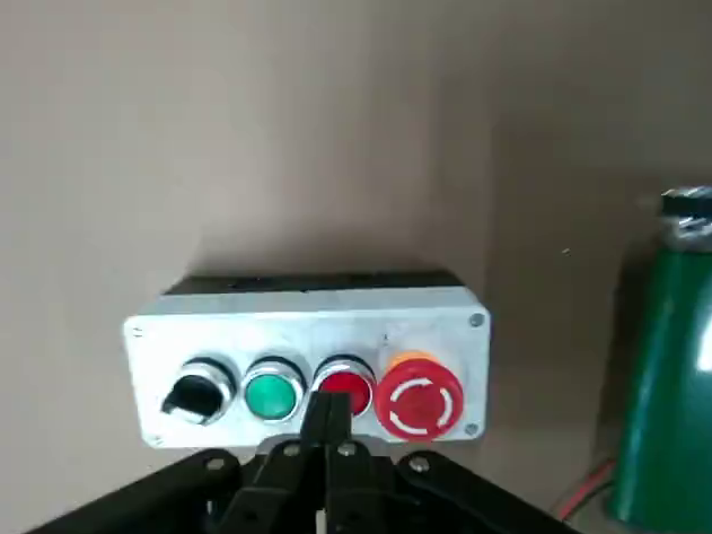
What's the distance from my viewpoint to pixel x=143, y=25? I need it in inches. Roughly 9.1in.
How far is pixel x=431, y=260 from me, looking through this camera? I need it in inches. It's 10.3in away.
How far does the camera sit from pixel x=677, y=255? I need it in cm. It's 19.9cm away.
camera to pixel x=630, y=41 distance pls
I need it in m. The camera is 0.232m from pixel x=630, y=41.
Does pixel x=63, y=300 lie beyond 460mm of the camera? No
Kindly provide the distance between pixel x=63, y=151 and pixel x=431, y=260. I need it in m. About 0.219m, straight-line.
